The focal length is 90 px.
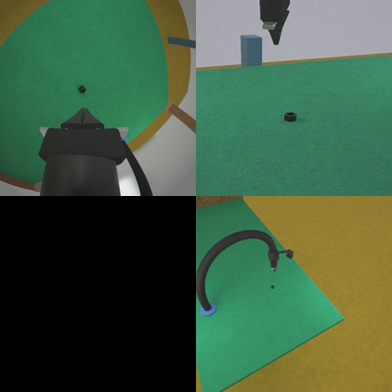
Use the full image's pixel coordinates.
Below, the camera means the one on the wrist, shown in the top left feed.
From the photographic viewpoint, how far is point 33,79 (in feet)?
0.647

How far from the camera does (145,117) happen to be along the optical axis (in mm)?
494

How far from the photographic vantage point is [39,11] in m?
0.117

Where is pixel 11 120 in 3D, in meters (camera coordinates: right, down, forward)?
(-0.313, 0.083, 0.211)

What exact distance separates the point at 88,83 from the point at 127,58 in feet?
0.507

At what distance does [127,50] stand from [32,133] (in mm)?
460

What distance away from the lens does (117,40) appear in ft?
0.755

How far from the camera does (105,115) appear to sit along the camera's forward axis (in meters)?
0.352

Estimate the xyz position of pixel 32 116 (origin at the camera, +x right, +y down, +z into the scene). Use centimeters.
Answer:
(-21.5, 6.1, 24.1)

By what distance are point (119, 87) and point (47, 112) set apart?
0.843 feet

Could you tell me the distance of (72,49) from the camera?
0.202m

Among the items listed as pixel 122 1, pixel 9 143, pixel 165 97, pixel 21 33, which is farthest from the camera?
pixel 165 97

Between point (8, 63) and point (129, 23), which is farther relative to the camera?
point (129, 23)

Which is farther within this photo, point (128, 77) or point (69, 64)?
point (128, 77)

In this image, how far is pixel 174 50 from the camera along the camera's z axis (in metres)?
1.596

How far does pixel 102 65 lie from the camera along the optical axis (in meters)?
0.252

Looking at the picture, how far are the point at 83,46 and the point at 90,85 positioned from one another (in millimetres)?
114

